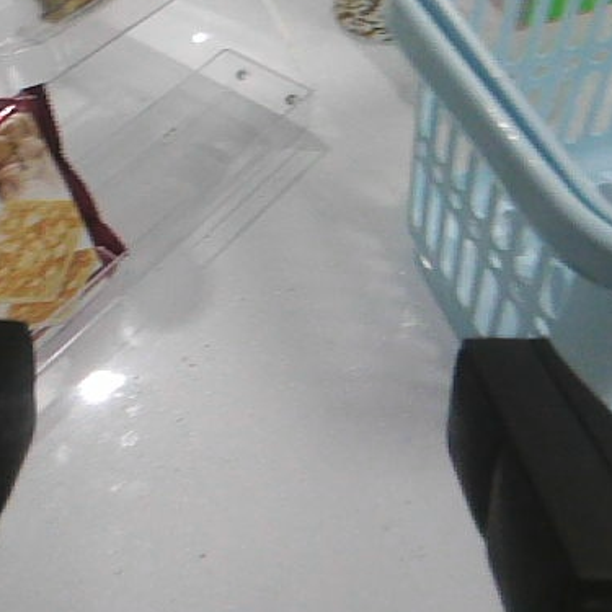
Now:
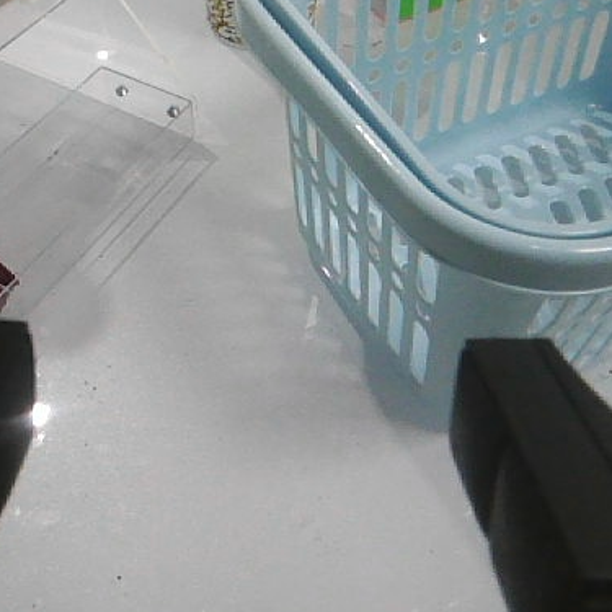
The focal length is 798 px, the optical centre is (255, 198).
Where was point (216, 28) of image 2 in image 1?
[340, 19]
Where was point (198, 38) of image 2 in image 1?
[321, 28]
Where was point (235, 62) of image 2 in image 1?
[355, 55]
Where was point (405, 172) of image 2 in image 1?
[551, 181]
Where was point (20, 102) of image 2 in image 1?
[143, 77]
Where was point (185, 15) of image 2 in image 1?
[310, 5]
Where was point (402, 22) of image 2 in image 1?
[547, 26]
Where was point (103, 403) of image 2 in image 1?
[201, 380]
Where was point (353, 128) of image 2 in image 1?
[501, 128]
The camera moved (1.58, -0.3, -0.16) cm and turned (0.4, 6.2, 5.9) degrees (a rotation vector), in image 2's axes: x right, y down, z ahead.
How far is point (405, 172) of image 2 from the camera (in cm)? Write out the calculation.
In image 1: (551, 181)
Lens distortion: small
Without the rotation = (551, 181) rotated by (-0.4, -6.2, -5.9) degrees = (453, 162)
Shift in x = 453 − 405 = 48 px
Pixels from centre = 453 − 255 = 198 px
Depth = (focal length × move right − pixels from centre × move ahead) ÷ shift = (798 × 1.58 − 198 × (-0.16)) ÷ 48 = (1260.84 − (-31.68)) ÷ 48 = 1292.52 ÷ 48 = 26.9 cm
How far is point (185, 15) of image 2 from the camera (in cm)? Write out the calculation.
In image 1: (310, 5)
Lens distortion: small
Without the rotation = (310, 5) rotated by (-0.4, -6.2, -5.9) degrees = (204, 11)
Shift in x = 204 − 185 = 19 px
Pixels from centre = 204 − 255 = -51 px
Depth = (focal length × move right − pixels from centre × move ahead) ÷ shift = (798 × 1.58 − (-51) × (-0.16)) ÷ 19 = (1260.84 − 8.16) ÷ 19 = 1252.68 ÷ 19 = 65.9 cm
